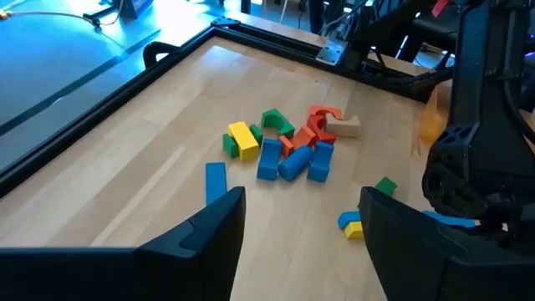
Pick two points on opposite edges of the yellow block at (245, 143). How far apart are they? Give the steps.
Real span: about 6.7 cm
Edges: (236, 123), (252, 159)
Span in the image = sqrt((252 - 236)^2 + (159 - 123)^2) = 39 px
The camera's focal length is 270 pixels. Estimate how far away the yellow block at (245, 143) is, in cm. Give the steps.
Depth = focal length * real span / span in the image = 270 * 6.7 / 39 = 46.4 cm
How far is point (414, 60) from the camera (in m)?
0.910
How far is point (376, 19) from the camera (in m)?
0.511
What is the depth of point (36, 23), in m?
2.398
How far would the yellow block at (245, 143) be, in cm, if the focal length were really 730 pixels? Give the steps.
Depth = focal length * real span / span in the image = 730 * 6.7 / 39 = 125.4 cm
